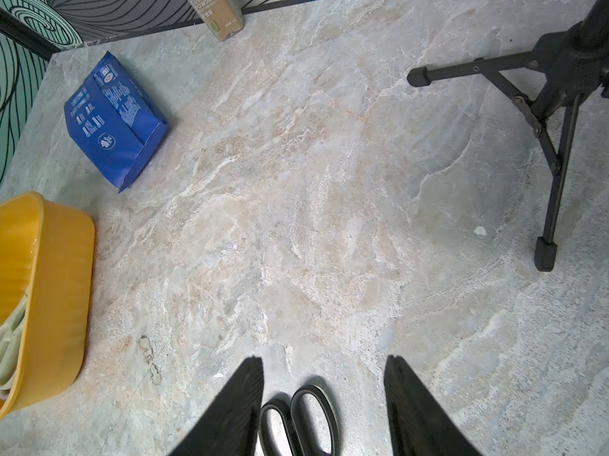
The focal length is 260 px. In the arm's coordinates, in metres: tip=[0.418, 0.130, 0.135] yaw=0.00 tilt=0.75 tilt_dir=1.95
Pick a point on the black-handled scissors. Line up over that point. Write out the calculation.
Black-handled scissors: at (300, 440)
Going straight down, the gripper lands at: (369, 324)
Gap right in the picture ≈ -0.059 m
Gap up in the picture ≈ -0.088 m
Picture right, in the arm's axes = (cos(yaw), sin(yaw)) = (cos(0.00), sin(0.00)) = (1.000, 0.000)
Picture up, in the arm's axes = (-sin(yaw), cos(yaw)) = (0.000, 1.000)
Move = gap right * picture right + gap up * picture up = -0.059 * (1.000, 0.000) + (-0.088) * (0.000, 1.000) = (-0.059, -0.088) m
New position = tip + move = (0.418, 0.130) + (-0.059, -0.088) = (0.359, 0.042) m
Length of the move = sqrt((-0.059)^2 + (-0.088)^2) = 0.106 m
Lined up before moving (within 0.02 m)? 0.106 >= 0.02, so no
